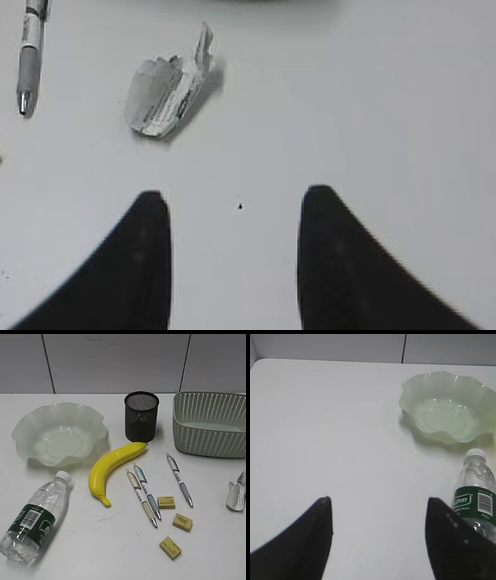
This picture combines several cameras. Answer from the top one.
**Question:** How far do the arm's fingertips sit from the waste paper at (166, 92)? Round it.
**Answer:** About 29 centimetres

